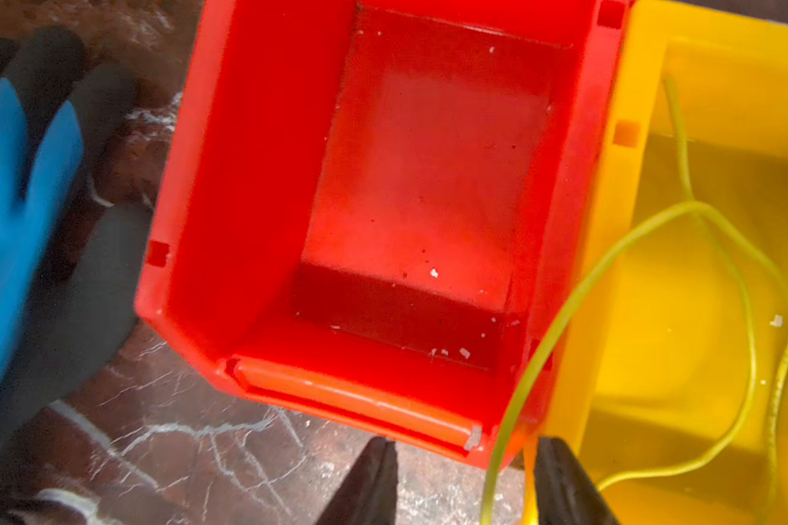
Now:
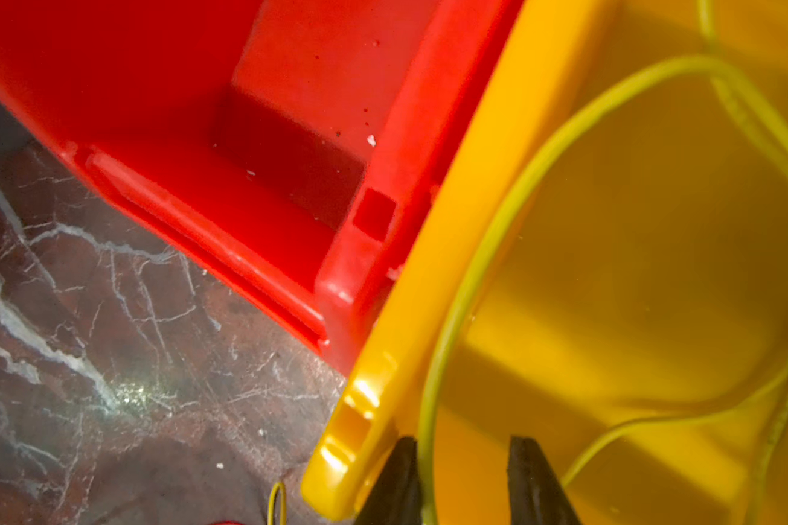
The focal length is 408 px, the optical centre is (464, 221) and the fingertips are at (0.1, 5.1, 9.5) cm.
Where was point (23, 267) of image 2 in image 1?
[119, 478]
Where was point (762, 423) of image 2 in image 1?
[766, 403]
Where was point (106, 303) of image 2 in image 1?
[215, 483]
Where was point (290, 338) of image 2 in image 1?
[403, 453]
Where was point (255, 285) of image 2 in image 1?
[395, 422]
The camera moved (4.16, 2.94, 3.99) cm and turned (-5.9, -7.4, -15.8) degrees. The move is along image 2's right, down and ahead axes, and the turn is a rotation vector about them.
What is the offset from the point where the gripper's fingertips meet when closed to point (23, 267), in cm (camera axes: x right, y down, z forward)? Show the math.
Match in image 1: (119, 478)
Lens distortion: small
With the camera's turn undone = (119, 478) rotated by (5.9, 7.4, 15.8) degrees = (170, 321)
Shift in x = 170 - 23 = 147 px
Pixels from centre = 170 - 464 = -294 px
Depth = (focal length × move right - pixels from centre × move ahead) / shift = (408 × 4.16 - (-294) × 3.99) / 147 = (1697.28 - (-1173.06)) / 147 = 2870.34 / 147 = 19.5 cm
Right of the camera ≈ -21.1 cm
Down from the camera ≈ 2.0 cm
Offset = (right, down, depth) - fingertips = (-21.1, 2.0, 19.5) - (0.1, 5.1, 9.5) = (-21.2, -3.1, 10.0) cm
Between the fingers? no
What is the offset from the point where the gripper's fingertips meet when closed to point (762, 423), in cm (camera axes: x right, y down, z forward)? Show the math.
Match in image 1: (766, 403)
Lens distortion: small, but non-square pixels can throw off triangulation
Estimated depth ≈ 12.7 cm
Right of the camera ≈ 9.3 cm
Down from the camera ≈ 5.9 cm
Offset = (right, down, depth) - fingertips = (9.3, 5.9, 12.7) - (0.1, 5.1, 9.5) = (9.2, 0.8, 3.2) cm
Between the fingers? no
